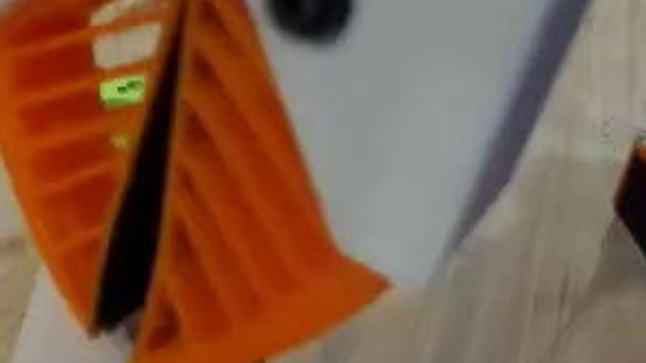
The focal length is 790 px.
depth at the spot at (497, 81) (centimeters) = 9.0
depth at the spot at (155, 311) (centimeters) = 14.3
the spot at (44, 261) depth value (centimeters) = 15.1
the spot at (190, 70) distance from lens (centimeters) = 11.9
